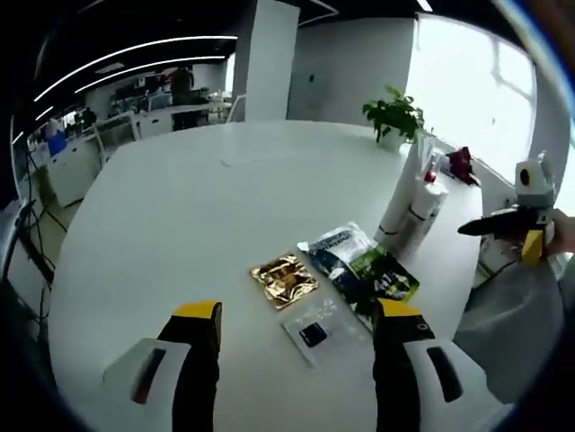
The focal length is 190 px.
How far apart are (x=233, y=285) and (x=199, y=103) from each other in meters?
3.126

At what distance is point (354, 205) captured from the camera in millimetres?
373

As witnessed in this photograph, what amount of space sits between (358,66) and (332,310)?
316.9 cm

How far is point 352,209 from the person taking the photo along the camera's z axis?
0.361 metres

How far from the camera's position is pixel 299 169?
48.5 centimetres

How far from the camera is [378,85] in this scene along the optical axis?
6.575 ft

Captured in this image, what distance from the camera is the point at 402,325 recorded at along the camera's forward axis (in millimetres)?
71

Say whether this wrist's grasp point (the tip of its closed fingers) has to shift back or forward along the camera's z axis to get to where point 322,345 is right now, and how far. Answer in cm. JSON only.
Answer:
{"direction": "forward", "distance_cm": 3.3}

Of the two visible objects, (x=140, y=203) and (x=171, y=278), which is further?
(x=140, y=203)

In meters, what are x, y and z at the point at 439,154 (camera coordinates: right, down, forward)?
(0.230, -0.094, 0.217)

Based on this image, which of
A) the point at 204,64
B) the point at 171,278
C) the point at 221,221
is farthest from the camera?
the point at 204,64

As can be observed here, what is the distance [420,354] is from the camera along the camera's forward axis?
4.6 centimetres

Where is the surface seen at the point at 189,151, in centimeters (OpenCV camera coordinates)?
(-34.1, -21.1, 54.0)

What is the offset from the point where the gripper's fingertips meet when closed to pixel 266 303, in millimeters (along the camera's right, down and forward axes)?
(-25, 46, 67)

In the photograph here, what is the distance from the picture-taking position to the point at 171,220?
274 mm

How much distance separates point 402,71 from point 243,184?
8.926 ft

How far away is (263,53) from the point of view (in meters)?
1.976

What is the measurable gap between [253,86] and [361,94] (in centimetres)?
159.1

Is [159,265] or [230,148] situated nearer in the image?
[159,265]

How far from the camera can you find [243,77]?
2211 millimetres

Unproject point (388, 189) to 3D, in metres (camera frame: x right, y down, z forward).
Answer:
(0.263, -0.070, 0.465)

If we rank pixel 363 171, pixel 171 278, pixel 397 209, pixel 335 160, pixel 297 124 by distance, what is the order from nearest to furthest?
pixel 171 278, pixel 397 209, pixel 363 171, pixel 335 160, pixel 297 124

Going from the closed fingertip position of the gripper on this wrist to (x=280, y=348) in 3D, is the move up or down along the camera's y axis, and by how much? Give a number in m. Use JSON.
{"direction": "down", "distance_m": 0.079}

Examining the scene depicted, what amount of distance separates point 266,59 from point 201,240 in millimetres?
2931

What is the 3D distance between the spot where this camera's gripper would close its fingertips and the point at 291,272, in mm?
107

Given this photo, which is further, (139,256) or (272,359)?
(139,256)

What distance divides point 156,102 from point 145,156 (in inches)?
127.01
